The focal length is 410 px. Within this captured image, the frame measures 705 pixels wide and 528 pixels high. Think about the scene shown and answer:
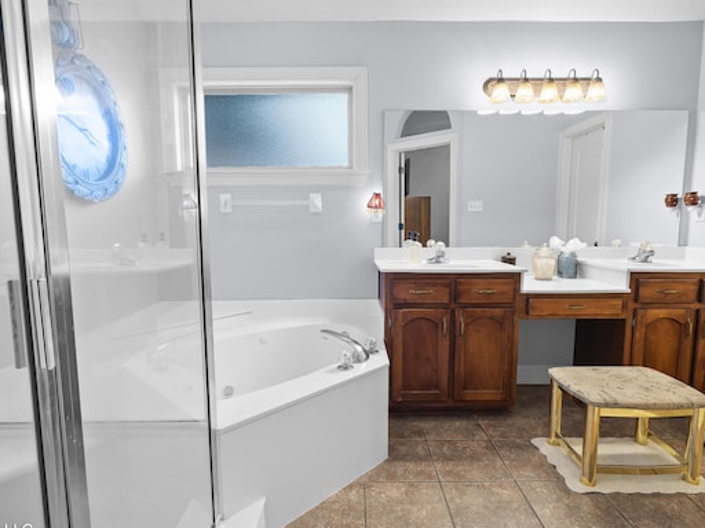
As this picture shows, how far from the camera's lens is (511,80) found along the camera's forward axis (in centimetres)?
261

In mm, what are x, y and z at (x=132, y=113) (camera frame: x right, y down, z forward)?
(-543, -373, 1019)

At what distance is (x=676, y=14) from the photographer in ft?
8.50

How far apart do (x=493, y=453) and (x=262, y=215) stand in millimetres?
1919

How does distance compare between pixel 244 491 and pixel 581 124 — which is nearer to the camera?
pixel 244 491

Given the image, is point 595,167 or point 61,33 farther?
point 595,167

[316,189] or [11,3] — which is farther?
[316,189]

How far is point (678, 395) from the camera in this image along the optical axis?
1676 millimetres

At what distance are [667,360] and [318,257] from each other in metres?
2.15

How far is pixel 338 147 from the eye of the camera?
8.82 feet

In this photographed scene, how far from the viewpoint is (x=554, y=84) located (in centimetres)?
258

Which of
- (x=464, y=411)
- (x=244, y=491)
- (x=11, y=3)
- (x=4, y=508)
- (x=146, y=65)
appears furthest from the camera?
(x=464, y=411)

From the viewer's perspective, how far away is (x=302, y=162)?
8.81ft

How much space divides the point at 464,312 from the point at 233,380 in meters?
1.36

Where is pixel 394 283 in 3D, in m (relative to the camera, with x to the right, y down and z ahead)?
(0.23, 0.11, 2.26)

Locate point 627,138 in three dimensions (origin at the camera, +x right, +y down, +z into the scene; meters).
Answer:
(1.81, -0.83, 2.70)

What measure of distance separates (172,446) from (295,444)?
592 millimetres

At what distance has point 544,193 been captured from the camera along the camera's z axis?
106 inches

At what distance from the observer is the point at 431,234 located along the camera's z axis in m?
2.73

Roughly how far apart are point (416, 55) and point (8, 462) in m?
2.74

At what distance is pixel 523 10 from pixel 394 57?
0.83 metres

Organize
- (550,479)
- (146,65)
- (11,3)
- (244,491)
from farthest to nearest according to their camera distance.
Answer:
1. (550,479)
2. (244,491)
3. (146,65)
4. (11,3)

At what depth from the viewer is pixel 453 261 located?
2.70m
